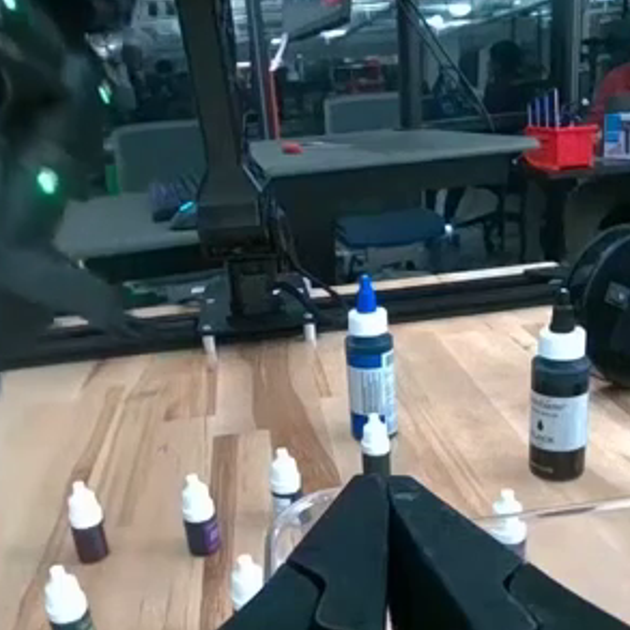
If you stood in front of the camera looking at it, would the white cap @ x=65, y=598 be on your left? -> no
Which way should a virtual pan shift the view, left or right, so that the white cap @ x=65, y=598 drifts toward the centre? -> left
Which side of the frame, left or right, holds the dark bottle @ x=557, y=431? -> right
